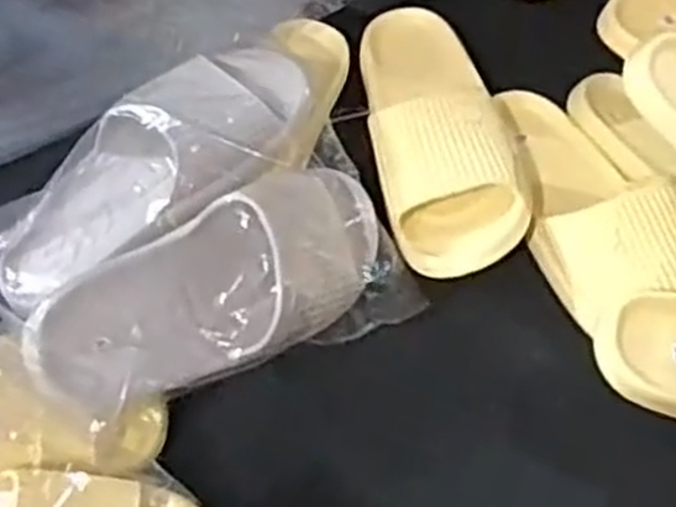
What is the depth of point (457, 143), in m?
0.689
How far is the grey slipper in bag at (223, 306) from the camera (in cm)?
60.3
